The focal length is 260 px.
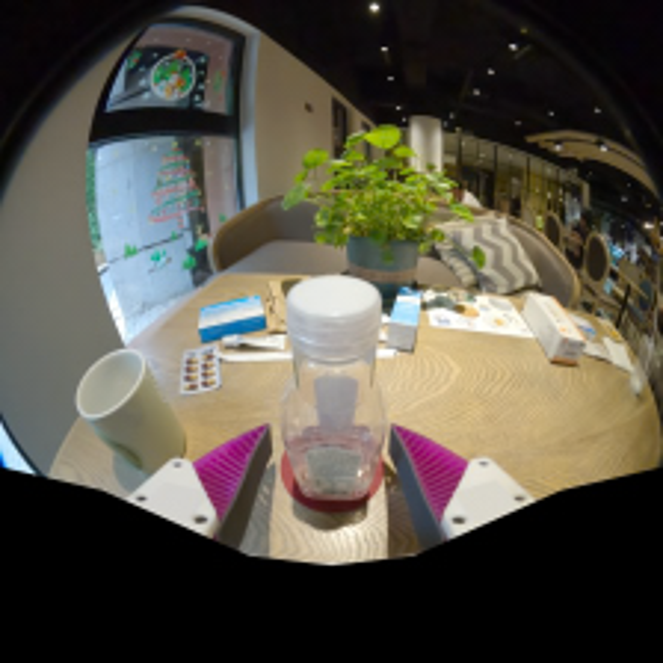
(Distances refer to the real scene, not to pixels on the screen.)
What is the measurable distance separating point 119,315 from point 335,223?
0.991m

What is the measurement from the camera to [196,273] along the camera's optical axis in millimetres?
1273

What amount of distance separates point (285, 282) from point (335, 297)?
329 millimetres

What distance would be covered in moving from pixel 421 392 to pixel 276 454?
16.9 centimetres

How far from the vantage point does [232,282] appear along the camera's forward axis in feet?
1.803

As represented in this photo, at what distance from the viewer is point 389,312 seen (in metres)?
0.408

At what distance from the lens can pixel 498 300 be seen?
1.532ft

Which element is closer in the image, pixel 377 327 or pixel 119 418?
pixel 377 327

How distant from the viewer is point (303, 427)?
0.117 m

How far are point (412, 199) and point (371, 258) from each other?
4.61 inches

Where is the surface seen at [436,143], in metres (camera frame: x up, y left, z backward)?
(3.503, -1.956, -3.575)

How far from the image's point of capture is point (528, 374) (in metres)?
0.282

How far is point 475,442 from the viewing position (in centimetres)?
21.2

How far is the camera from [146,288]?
93.6 centimetres

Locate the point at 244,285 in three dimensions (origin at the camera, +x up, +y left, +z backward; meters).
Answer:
(0.098, 0.190, -0.534)

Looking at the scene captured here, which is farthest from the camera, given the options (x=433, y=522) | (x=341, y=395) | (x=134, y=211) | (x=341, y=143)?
(x=341, y=143)

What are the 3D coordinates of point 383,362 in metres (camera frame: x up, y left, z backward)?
(-0.040, -0.064, -0.320)

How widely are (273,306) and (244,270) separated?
0.771 m

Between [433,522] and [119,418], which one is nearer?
[433,522]

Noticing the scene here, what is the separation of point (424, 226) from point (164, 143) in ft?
4.074

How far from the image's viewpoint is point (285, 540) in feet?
0.474

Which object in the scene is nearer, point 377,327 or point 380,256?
point 377,327

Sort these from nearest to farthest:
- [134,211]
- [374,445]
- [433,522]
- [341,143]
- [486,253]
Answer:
[433,522], [374,445], [134,211], [486,253], [341,143]
